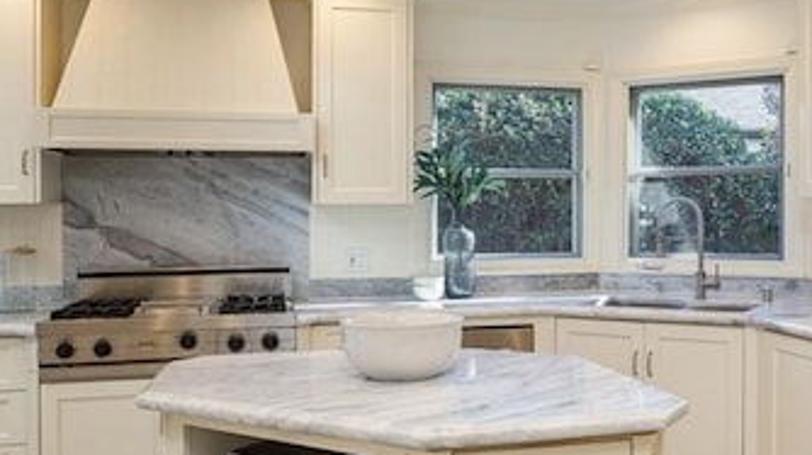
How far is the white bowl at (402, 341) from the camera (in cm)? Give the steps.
Endpoints: (343, 345), (461, 345)
Real size ~ 28.9 cm
Size in pixels = 461 - 343 = 118 px
Focal length ~ 850 px
Depth = focal length * real size / size in pixels = 850 * 28.9 / 118 = 208.2 cm
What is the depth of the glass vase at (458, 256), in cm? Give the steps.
Endpoints: (459, 222), (459, 299)
Real size ~ 36.4 cm
Size in pixels = 299 - 222 = 77 px
Depth = focal length * real size / size in pixels = 850 * 36.4 / 77 = 401.8 cm
